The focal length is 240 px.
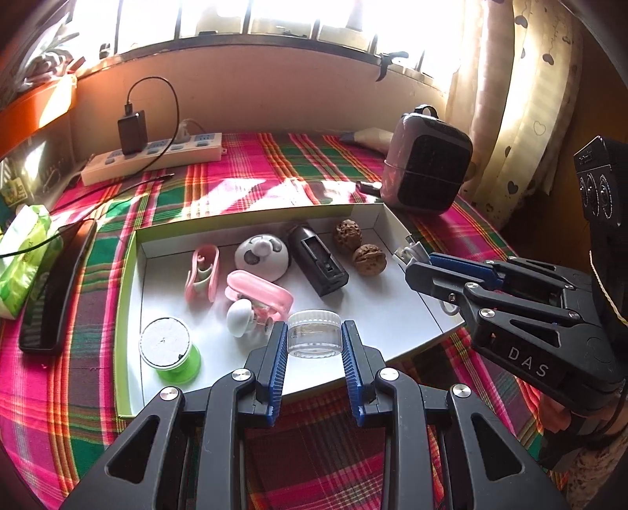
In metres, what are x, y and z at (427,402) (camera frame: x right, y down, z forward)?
(0.038, 0.046, 0.066)

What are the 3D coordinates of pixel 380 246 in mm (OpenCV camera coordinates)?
(70, -20, 245)

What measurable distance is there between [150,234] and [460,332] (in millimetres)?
288

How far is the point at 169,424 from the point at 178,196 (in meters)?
0.267

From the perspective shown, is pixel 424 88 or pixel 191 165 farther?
pixel 424 88

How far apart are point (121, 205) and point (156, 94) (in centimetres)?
28.3

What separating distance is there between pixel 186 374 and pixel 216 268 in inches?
3.18

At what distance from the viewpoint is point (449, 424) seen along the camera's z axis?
0.192 ft

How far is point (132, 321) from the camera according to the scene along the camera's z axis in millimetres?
129

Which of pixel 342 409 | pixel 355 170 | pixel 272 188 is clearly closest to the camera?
pixel 342 409

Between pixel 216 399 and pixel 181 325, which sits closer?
pixel 216 399

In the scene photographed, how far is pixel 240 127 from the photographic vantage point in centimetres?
42.6

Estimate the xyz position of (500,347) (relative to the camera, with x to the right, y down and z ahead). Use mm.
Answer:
(76, 33, 72)

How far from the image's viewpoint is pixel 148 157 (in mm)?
272

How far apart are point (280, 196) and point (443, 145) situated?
20.9cm

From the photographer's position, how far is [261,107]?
411 mm

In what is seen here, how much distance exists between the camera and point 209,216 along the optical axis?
181 millimetres

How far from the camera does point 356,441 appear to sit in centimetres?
12.2

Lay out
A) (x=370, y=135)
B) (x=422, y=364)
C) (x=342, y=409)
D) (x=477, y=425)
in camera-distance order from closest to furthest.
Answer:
1. (x=477, y=425)
2. (x=342, y=409)
3. (x=422, y=364)
4. (x=370, y=135)

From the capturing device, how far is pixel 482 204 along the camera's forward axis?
0.736 m

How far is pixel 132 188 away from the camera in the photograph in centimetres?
25.3

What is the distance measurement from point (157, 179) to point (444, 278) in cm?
34.6
